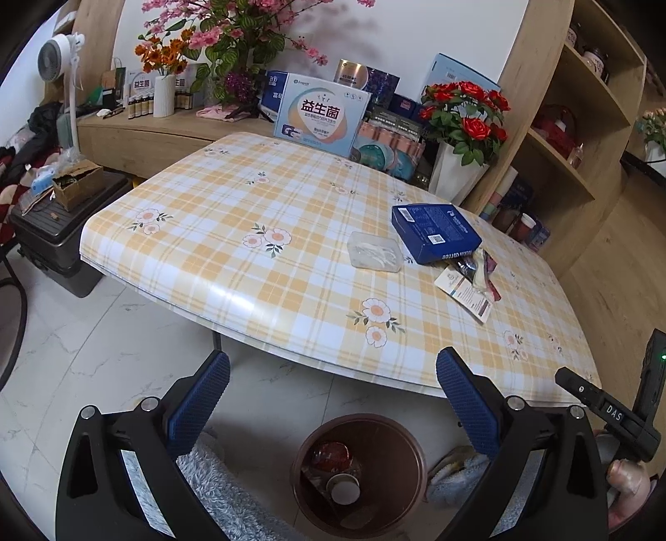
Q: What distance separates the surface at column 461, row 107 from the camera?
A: The camera is 53.7cm from the surface at column 461, row 107.
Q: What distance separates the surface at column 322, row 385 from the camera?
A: The camera is 71.8cm from the surface at column 322, row 385.
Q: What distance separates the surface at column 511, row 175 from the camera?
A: The camera is 62.1cm from the surface at column 511, row 175.
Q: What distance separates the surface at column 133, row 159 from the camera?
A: The camera is 76.8cm from the surface at column 133, row 159.
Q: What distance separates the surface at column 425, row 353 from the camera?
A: The camera is 28.9cm from the surface at column 425, row 353.
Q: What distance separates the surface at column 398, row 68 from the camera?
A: The camera is 72.6cm from the surface at column 398, row 68.
